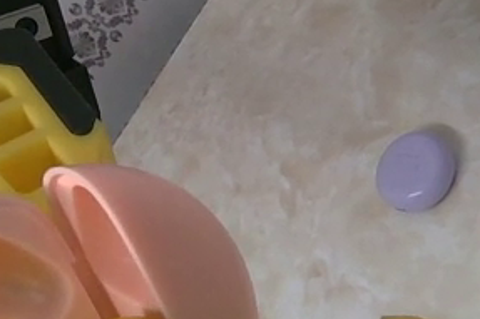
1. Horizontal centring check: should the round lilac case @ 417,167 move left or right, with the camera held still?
Left.
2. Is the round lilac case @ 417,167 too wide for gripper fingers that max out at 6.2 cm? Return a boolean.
False
